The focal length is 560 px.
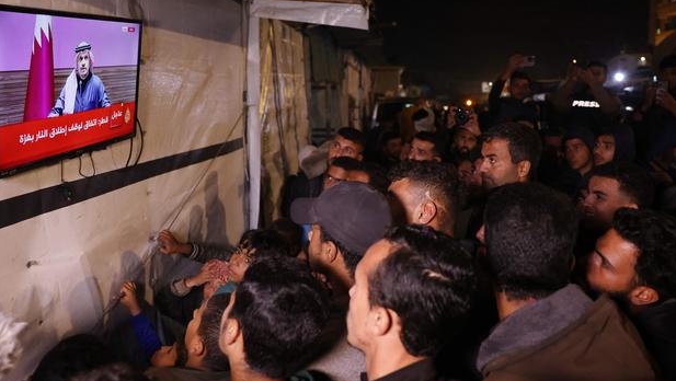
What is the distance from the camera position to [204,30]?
14.1 feet

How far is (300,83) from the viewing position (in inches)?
299

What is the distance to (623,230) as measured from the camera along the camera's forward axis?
7.79 ft

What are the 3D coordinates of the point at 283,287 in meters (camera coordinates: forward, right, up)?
(1.83, -0.18, -0.32)

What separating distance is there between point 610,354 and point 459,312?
1.89 feet

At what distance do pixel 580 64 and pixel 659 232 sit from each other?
4.46 m

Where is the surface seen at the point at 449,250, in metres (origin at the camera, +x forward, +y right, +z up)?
(1.60, 0.32, -0.17)

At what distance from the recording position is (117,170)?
3.07 m

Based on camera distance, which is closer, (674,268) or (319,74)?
(674,268)

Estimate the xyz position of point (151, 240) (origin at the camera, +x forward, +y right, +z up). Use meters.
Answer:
(3.51, -1.18, -0.31)

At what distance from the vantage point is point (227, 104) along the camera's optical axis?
4830mm

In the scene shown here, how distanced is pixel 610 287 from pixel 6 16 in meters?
2.61

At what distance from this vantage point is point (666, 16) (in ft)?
77.1

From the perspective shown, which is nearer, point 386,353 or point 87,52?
point 386,353

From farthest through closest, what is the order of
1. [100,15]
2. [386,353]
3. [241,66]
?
[241,66]
[100,15]
[386,353]

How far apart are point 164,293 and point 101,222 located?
0.94 metres

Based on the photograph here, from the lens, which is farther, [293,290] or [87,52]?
[87,52]

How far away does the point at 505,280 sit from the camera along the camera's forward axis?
2045 millimetres

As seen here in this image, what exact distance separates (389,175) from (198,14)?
1.95 metres

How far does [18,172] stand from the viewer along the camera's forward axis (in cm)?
222

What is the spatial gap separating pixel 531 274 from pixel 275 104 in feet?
15.5

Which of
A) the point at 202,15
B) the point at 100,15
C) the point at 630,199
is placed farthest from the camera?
the point at 202,15

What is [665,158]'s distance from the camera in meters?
5.04
